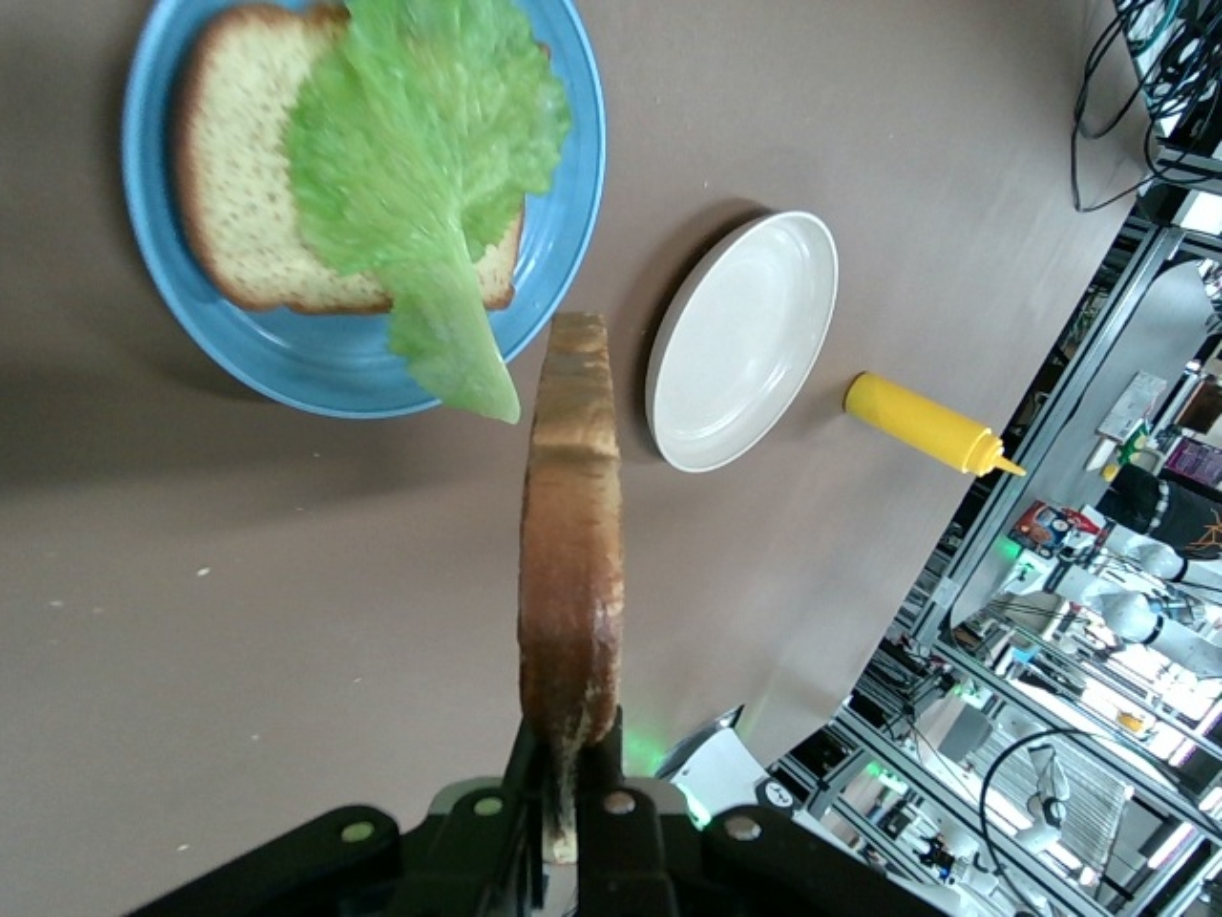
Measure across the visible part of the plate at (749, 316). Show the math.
Physical size ≈ 19.8 cm
Edges: (670, 463), (809, 215)
Size in pixels = √((809 - 670)² + (463 - 215)²) = 284 px
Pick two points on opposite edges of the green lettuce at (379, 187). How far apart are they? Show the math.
Physical size ≈ 9.2 cm
Edges: (291, 172), (515, 212)
Size in pixels = √((515 - 291)² + (212 - 172)²) = 228 px
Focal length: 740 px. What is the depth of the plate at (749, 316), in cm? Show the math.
Depth = focal length × physical size / size in pixels = 740 × 19.8 / 284 = 51.6 cm
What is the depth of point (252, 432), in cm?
32.3
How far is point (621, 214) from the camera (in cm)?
41.4
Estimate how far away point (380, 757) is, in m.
0.510
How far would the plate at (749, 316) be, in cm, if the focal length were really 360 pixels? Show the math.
Depth = focal length × physical size / size in pixels = 360 × 19.8 / 284 = 25.1 cm
